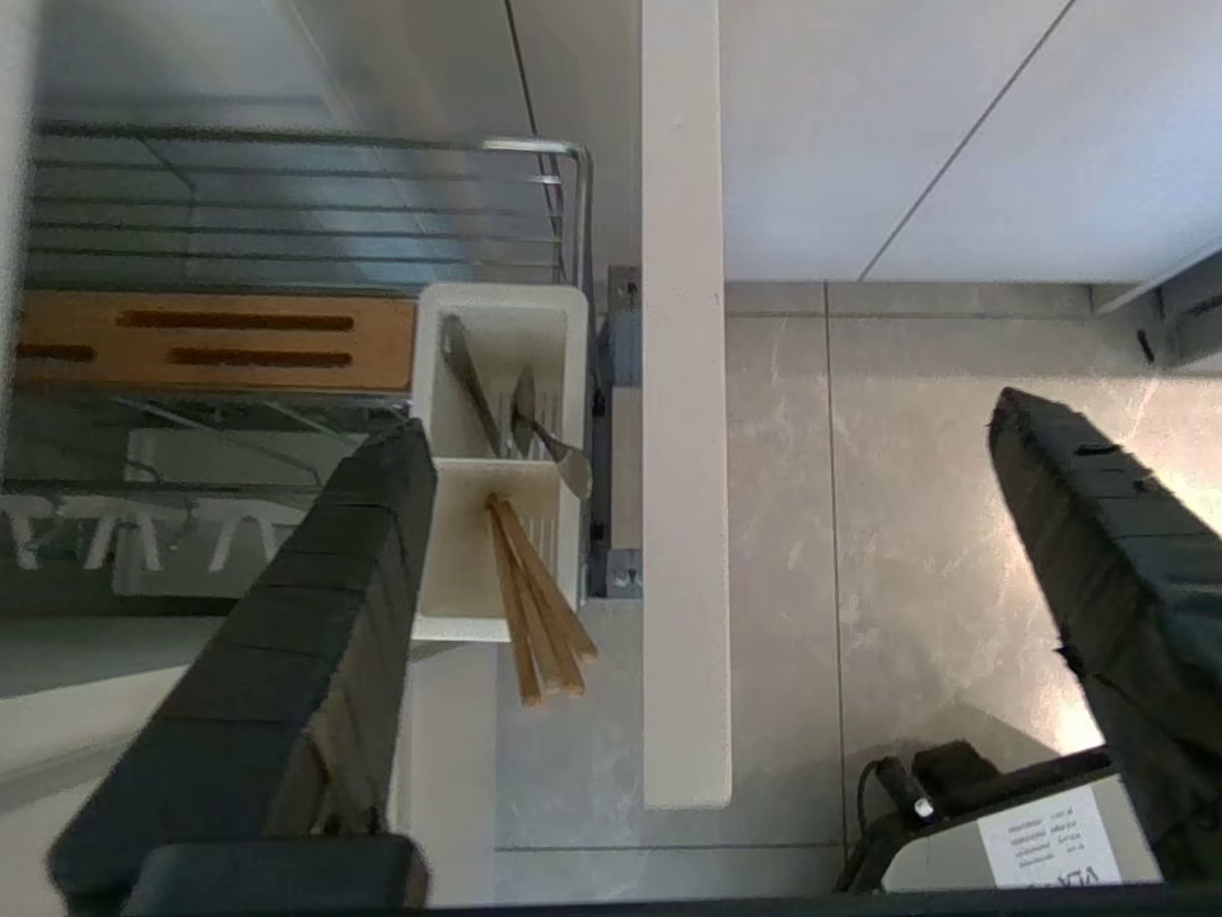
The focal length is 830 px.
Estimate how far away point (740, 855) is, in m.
0.906
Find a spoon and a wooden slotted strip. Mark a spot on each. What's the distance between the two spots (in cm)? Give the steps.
Spoon: at (527, 414), depth ~ 43.7 cm
Wooden slotted strip: at (217, 336), depth ~ 40.0 cm
Gap in the image plane ~ 15.1 cm
Depth gap = 43.7 - 40.0 = 3.7 cm
Distance = sqrt(gap in the image plane**2 + depth gap**2) = sqrt(15.1**2 + 3.7**2) = 15.5 cm
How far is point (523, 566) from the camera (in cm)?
36.0
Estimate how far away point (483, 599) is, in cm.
37.5
